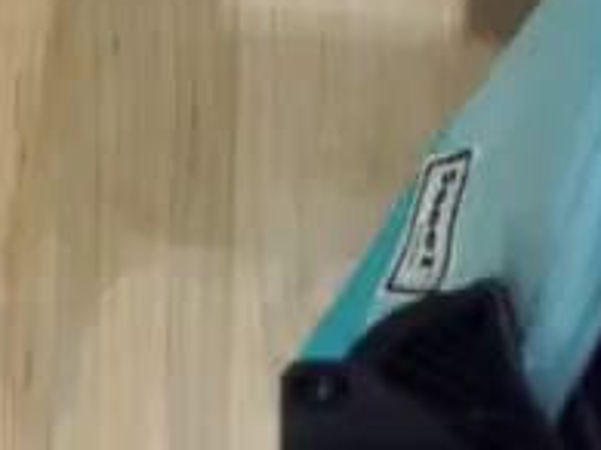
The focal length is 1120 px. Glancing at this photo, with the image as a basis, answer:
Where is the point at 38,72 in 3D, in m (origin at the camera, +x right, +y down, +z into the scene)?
(-0.072, -0.042, 0.307)

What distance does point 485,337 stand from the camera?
15.6 centimetres

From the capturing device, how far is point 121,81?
30.4 centimetres

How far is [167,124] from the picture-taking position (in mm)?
299

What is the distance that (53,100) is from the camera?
304 mm

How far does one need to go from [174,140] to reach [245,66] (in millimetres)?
28

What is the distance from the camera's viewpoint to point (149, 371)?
0.278 m

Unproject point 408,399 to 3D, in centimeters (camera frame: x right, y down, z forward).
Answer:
(1.3, 2.2, 14.1)

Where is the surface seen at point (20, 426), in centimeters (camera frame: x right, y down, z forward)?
(-7.0, 5.0, 27.6)

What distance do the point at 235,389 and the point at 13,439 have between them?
57mm

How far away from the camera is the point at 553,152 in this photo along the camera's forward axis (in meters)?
0.212

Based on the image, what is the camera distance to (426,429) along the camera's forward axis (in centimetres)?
13.4

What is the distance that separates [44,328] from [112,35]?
8.4 cm

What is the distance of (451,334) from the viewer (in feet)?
0.513

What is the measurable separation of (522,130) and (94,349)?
122 mm

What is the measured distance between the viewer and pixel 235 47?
0.999ft
